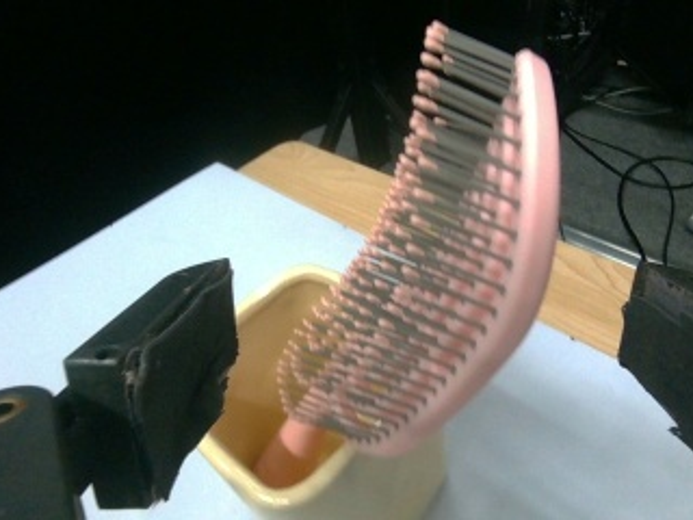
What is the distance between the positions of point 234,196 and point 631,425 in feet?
1.212

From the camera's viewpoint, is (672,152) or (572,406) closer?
(572,406)

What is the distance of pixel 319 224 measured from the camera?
40.5cm

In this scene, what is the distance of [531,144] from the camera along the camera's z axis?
0.253ft

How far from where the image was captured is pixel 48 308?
1.275ft

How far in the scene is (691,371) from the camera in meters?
0.071

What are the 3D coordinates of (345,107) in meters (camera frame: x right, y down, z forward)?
(-0.001, -0.458, 1.416)

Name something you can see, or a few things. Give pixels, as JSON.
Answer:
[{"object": "brush", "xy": [458, 239]}, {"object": "cup", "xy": [289, 475]}]

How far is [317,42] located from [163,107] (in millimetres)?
477

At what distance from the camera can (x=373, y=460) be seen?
0.495ft

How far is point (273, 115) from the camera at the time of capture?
4.510 feet

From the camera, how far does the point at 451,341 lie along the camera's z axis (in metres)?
0.094

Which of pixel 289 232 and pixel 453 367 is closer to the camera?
pixel 453 367

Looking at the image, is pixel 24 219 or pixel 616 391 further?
pixel 24 219

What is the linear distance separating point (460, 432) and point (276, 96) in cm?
125.7

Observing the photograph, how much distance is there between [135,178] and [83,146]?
140 mm

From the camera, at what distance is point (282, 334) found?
21.6 centimetres

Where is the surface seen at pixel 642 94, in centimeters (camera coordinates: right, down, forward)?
(106.5, -59.8, 161.3)
